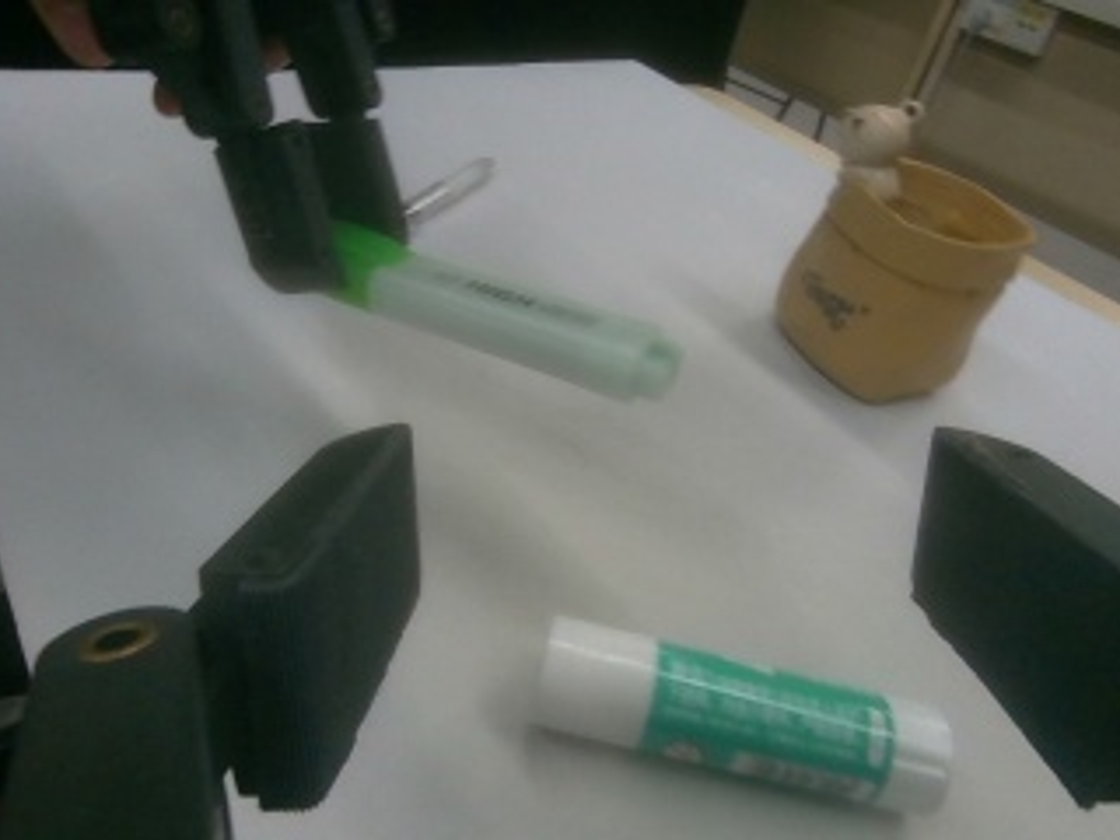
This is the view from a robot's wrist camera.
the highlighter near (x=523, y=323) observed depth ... 7.3 inches
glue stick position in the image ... (x=743, y=715)
